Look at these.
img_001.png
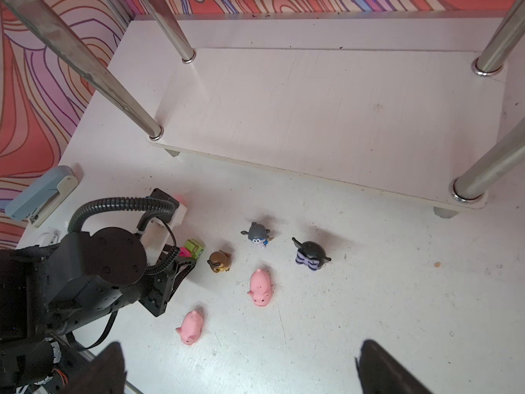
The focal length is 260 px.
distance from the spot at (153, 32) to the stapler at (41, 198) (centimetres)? About 47.4 cm.
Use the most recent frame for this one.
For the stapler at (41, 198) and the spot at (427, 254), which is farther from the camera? I'd go with the stapler at (41, 198).
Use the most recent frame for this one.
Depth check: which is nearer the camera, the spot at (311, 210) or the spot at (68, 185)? The closer one is the spot at (311, 210).
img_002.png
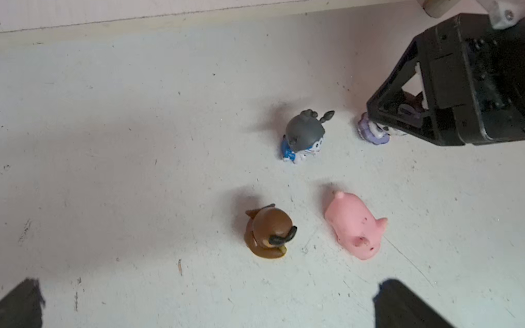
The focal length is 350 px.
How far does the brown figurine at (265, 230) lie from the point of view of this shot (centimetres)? Looks like 23.7 cm.
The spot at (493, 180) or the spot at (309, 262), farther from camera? That's the spot at (493, 180).
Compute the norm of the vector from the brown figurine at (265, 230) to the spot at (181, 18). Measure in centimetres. They're about 14.6 cm apart.
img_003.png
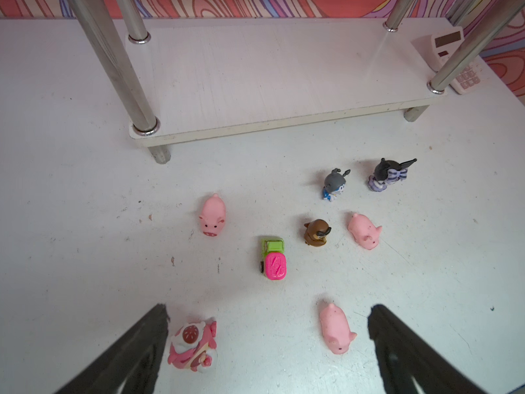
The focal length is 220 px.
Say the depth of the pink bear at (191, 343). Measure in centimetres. Depth: 19.2 cm.
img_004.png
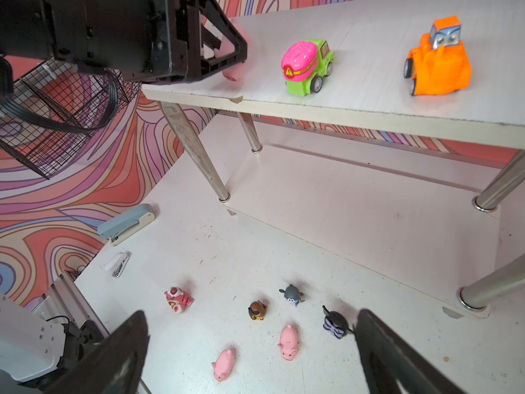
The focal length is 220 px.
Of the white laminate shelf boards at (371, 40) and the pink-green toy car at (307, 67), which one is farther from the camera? The white laminate shelf boards is the farther one.
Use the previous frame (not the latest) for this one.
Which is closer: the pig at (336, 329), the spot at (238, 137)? It looks like the pig at (336, 329) is nearer.
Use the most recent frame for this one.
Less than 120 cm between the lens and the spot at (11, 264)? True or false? true
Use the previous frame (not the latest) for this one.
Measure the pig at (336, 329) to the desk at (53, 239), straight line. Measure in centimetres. About 34.4 cm, straight-line.
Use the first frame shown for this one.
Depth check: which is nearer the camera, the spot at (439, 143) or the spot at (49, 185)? It looks like the spot at (439, 143) is nearer.
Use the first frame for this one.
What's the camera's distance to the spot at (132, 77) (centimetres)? Close to 64.2 cm.
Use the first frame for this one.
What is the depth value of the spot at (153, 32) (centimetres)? It's roughly 68.0 cm from the lens.
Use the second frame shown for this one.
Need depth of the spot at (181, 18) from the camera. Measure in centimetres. The camera is 22.6 cm from the spot at (181, 18).
